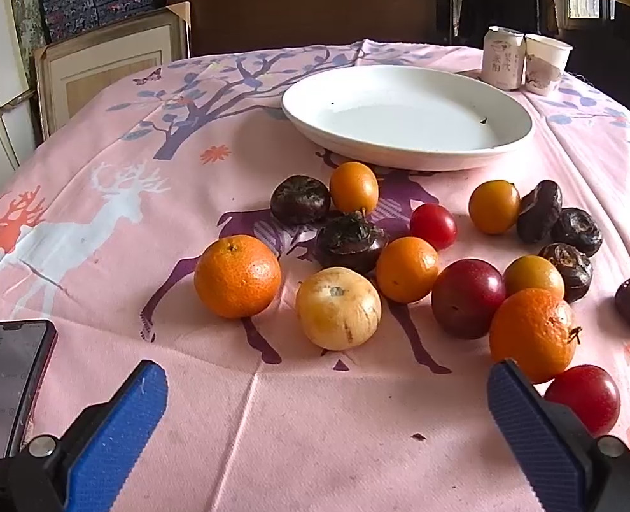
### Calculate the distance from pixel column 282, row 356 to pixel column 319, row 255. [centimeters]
6.8 cm

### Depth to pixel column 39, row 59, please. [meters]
1.068 m

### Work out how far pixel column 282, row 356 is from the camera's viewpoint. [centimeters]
19.5 cm

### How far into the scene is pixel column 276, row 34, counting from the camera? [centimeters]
113.5 cm

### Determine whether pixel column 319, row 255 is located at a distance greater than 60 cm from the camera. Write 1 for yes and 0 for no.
0

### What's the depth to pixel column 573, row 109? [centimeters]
42.7 cm

